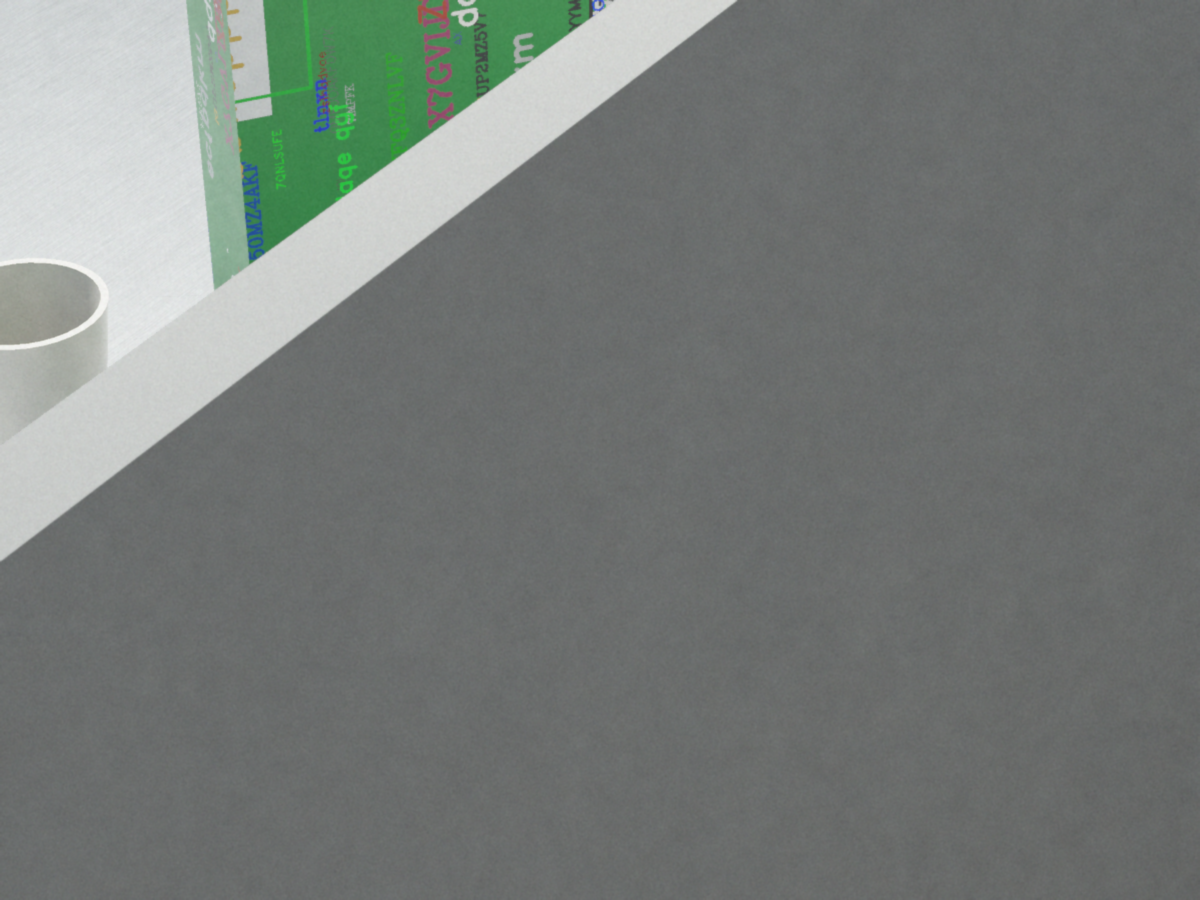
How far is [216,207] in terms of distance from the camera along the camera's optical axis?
3.409 feet

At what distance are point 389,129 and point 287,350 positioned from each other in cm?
50.5

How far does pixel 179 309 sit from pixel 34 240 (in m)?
0.10

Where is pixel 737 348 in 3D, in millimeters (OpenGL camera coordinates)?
(28, 21, -653)

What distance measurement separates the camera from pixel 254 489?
51.1 cm

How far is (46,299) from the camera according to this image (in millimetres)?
1290

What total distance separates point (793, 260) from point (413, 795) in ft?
0.49

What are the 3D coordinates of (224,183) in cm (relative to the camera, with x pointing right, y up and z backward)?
(-12.1, 8.6, -101.9)

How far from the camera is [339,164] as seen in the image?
39.55 inches

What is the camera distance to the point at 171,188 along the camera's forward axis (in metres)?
1.52

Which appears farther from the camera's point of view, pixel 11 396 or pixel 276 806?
pixel 11 396

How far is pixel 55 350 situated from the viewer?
4.049 feet

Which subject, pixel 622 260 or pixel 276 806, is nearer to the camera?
pixel 276 806

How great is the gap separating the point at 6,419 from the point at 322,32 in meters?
0.33

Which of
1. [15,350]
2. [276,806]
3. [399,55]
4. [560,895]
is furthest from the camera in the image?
[15,350]

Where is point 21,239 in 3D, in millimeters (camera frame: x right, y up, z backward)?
(-270, 98, -1484)

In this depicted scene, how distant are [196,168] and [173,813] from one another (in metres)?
1.05

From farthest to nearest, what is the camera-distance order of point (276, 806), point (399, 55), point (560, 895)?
1. point (399, 55)
2. point (560, 895)
3. point (276, 806)

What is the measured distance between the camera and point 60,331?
1.29 metres

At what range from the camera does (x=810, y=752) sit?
2.471ft

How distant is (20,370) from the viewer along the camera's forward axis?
1235 mm

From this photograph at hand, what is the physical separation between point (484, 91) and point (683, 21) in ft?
1.36
